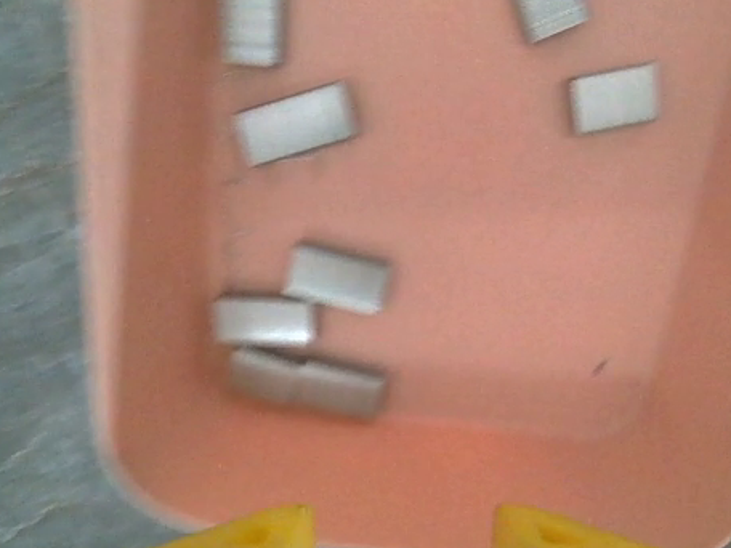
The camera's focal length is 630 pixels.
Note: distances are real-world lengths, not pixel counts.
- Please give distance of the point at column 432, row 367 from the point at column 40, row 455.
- Roughly 113 mm.
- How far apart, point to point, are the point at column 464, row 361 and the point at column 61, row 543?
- Roughly 132 mm.
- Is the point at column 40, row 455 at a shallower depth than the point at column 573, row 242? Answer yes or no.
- No.
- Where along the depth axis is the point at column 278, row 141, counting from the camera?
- Roughly 144 mm.
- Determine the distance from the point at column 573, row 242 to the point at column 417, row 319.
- Roughly 43 mm.
